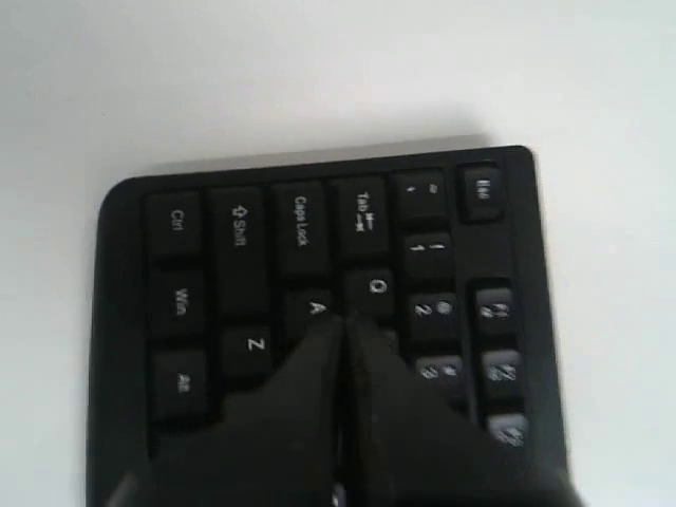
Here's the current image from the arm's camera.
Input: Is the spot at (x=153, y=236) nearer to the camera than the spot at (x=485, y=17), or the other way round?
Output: Between the spot at (x=485, y=17) and the spot at (x=153, y=236), the one closer to the camera is the spot at (x=153, y=236).
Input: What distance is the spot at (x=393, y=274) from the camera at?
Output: The picture puts the spot at (x=393, y=274) at a depth of 6.2 in.
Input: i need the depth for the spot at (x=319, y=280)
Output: The estimated depth of the spot at (x=319, y=280) from the camera is 6.1 in.
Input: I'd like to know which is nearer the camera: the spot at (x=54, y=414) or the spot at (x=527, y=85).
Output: Weighing the spot at (x=54, y=414) against the spot at (x=527, y=85) for camera distance, the nearer is the spot at (x=54, y=414).
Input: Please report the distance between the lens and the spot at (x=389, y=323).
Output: Along the camera's viewing axis, the spot at (x=389, y=323) is 6.1 in out.
